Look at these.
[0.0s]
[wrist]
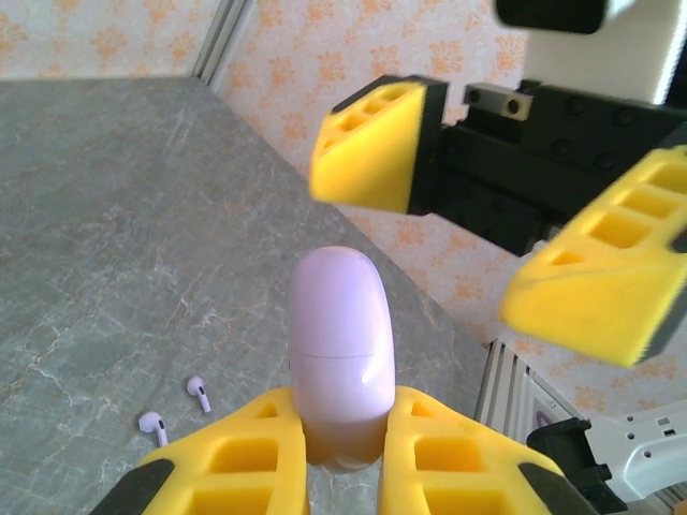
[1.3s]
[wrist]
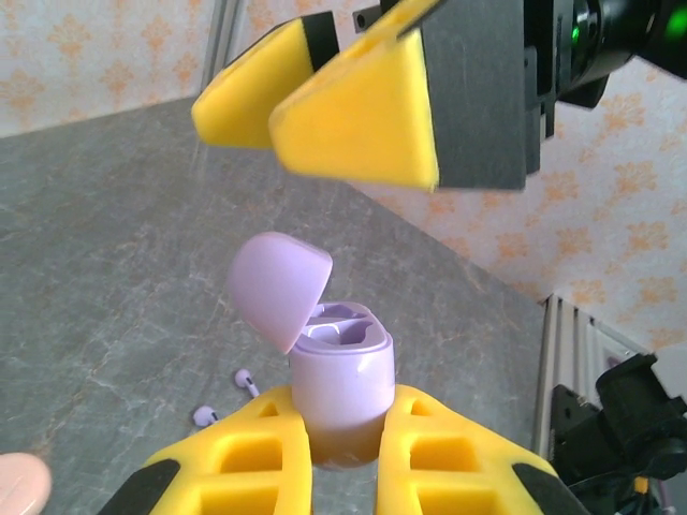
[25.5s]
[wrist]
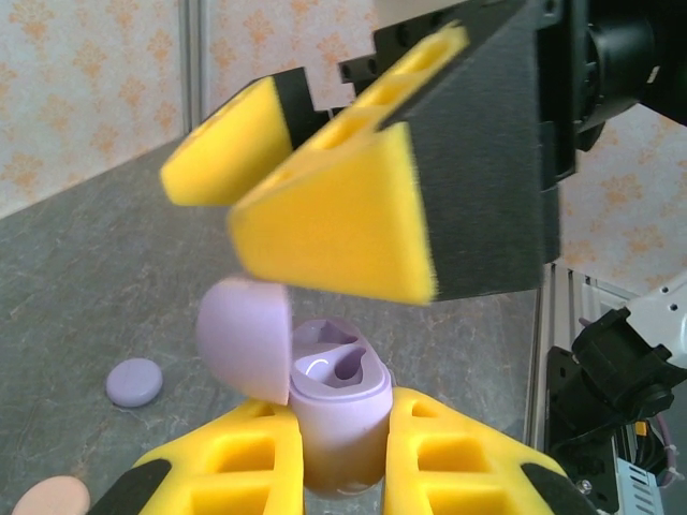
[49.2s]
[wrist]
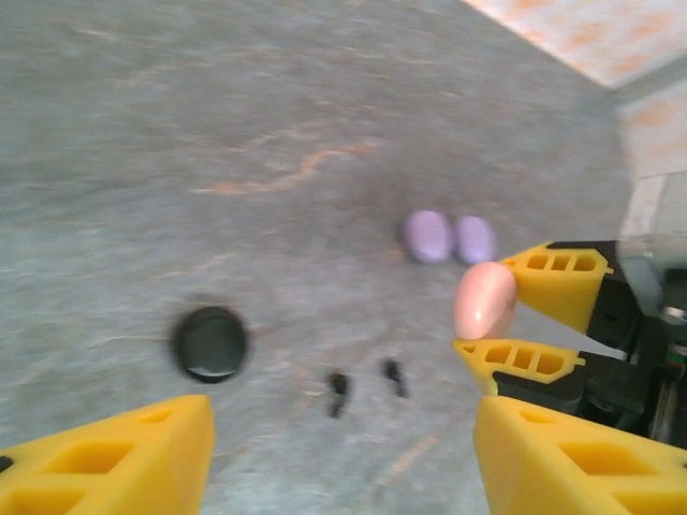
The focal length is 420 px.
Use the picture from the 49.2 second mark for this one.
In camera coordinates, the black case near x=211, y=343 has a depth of 10.3 inches.
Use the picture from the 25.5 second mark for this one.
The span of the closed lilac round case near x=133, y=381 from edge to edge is 2.0 inches.
